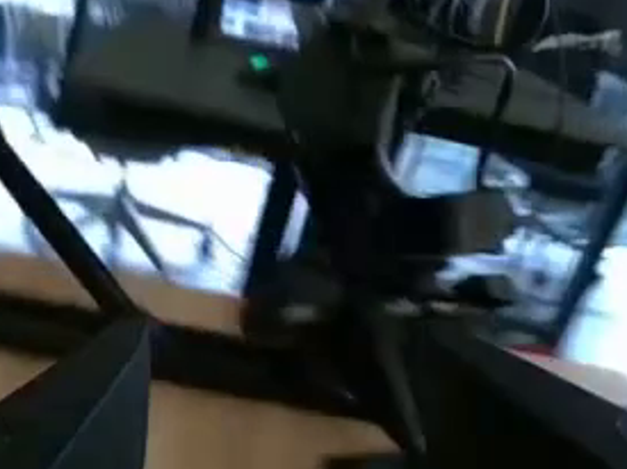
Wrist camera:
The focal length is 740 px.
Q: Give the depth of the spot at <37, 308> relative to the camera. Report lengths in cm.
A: About 68.7 centimeters.
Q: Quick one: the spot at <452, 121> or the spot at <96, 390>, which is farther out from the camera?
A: The spot at <452, 121>.
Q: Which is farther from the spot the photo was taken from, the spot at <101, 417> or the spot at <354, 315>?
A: The spot at <354, 315>.
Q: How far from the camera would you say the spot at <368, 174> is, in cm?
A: About 42.6 centimeters.
